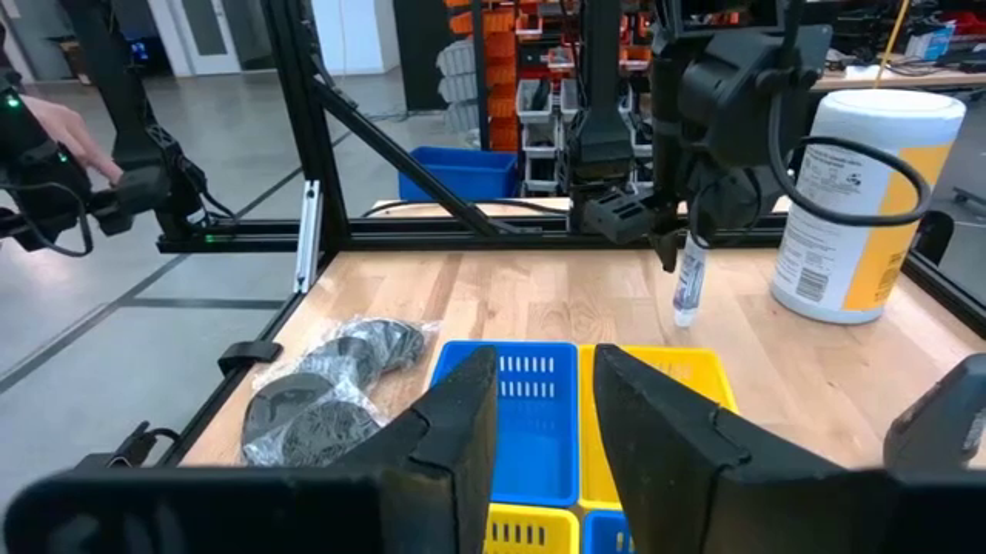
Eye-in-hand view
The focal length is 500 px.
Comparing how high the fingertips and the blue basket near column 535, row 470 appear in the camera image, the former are higher.
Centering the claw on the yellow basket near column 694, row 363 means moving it 5.9 inches to the right and 5.9 inches down.
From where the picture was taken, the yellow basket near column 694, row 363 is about 15.8 inches away.
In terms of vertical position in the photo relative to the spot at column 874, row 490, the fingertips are further up.
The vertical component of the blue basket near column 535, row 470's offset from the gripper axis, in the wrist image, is 8.4 inches down.
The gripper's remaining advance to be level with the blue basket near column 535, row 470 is 8.2 inches.
